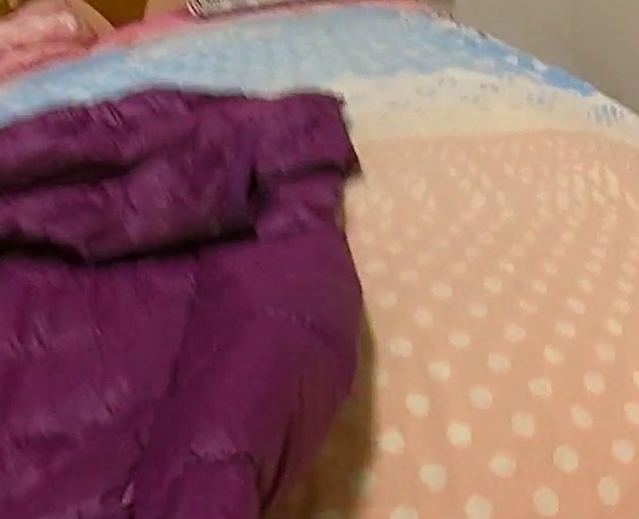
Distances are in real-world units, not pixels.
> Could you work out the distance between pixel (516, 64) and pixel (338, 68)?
Approx. 9.8in
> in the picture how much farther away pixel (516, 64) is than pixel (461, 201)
Approx. 15.1in
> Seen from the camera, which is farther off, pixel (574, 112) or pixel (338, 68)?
Pixel (338, 68)
